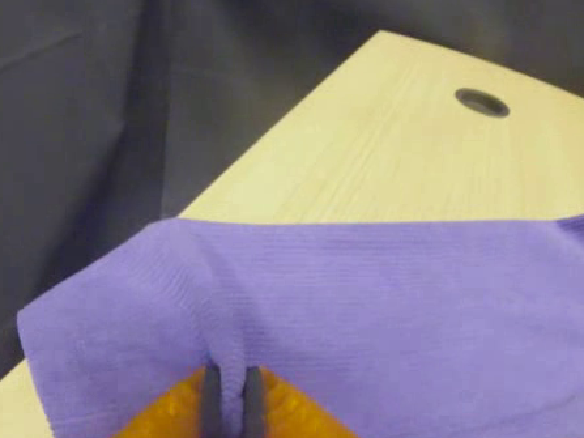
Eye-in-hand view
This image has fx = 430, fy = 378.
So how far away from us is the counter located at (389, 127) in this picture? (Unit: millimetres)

322 millimeters

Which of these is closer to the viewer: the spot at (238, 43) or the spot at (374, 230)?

the spot at (374, 230)

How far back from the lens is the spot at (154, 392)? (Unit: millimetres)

131 millimeters

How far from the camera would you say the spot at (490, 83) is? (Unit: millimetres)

444 millimeters

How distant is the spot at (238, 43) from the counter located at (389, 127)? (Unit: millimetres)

490 millimeters

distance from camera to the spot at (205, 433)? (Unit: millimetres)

99 millimeters

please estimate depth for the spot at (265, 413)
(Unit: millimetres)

113 millimeters

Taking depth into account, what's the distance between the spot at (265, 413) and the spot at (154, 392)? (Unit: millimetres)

45 millimeters

